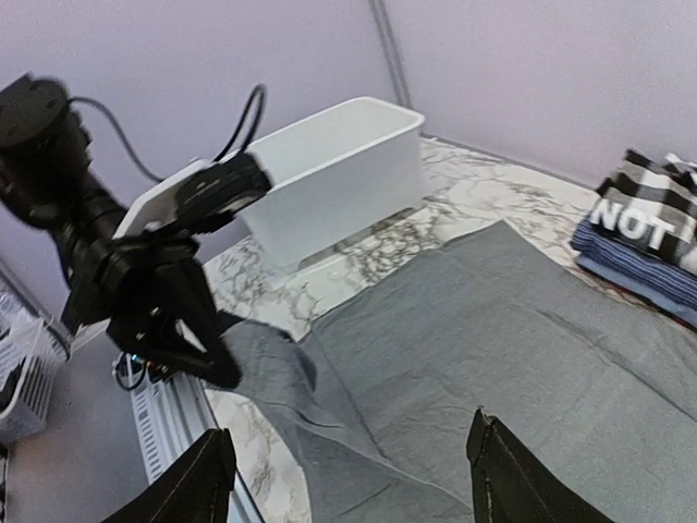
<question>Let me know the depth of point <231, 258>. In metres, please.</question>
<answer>Somewhere near 0.740 metres.</answer>
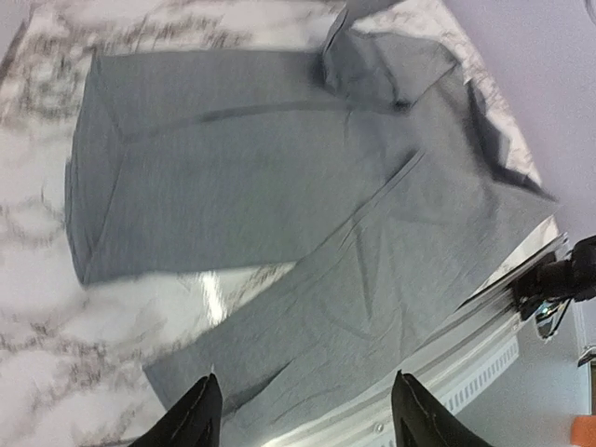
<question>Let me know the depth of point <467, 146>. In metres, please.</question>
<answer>Somewhere near 0.424 metres.</answer>
